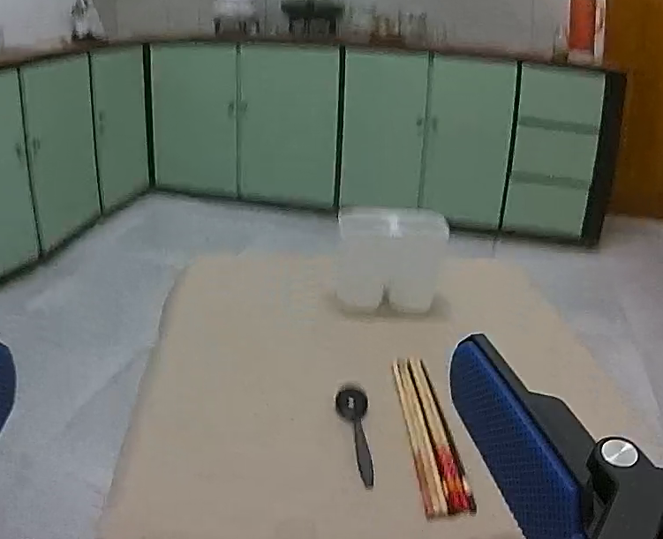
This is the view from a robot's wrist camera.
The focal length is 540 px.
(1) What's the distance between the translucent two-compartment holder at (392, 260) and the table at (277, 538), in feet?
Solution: 1.4 ft
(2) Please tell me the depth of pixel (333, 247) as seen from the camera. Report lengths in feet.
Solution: 7.1 ft
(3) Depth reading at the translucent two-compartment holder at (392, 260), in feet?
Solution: 2.5 ft
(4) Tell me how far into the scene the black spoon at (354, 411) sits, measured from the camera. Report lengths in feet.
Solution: 1.9 ft
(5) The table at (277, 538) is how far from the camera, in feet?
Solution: 1.4 ft
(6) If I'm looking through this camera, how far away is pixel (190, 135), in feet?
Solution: 7.9 ft
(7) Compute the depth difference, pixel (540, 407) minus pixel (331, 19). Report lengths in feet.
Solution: -7.1 ft
